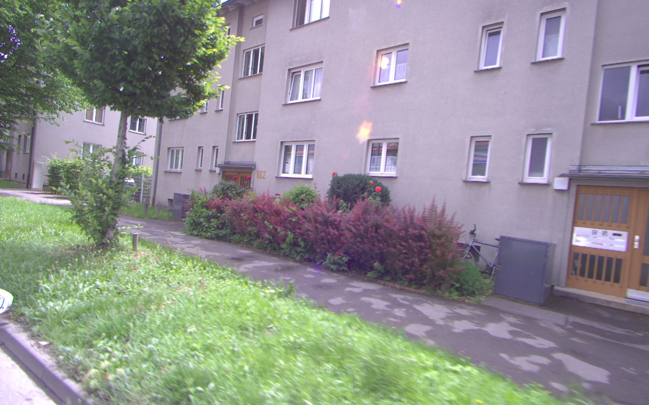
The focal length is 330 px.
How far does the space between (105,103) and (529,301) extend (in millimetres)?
7526

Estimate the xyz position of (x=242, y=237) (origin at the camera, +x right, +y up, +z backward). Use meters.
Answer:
(-2.34, -0.70, -9.36)

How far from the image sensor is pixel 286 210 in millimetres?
8023

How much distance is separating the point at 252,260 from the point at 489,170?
19.1 feet

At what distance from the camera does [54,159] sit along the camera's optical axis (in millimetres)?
19732

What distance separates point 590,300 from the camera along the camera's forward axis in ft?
20.5

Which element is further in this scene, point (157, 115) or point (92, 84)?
point (157, 115)

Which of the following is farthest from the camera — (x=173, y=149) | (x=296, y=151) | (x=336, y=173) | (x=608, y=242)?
(x=173, y=149)

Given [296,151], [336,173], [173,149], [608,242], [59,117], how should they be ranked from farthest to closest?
[59,117], [173,149], [296,151], [336,173], [608,242]

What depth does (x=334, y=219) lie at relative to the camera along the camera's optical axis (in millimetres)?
7067

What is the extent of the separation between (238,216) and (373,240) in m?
4.33

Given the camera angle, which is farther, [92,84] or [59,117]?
[59,117]

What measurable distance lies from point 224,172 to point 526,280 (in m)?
11.9

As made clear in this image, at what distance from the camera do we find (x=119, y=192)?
5293 mm

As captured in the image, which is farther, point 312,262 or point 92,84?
point 312,262

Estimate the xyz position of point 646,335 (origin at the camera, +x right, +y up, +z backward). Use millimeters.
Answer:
(4530, -1686, -4719)

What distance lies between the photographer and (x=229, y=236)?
9.39 meters

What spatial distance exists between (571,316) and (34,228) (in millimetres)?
10112

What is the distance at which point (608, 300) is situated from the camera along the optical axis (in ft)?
20.0

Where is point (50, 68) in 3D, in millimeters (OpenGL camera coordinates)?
(-4251, 2132, -5150)

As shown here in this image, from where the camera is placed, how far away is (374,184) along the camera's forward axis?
8281 millimetres

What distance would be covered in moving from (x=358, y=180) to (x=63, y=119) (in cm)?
1903

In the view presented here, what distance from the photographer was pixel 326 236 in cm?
715
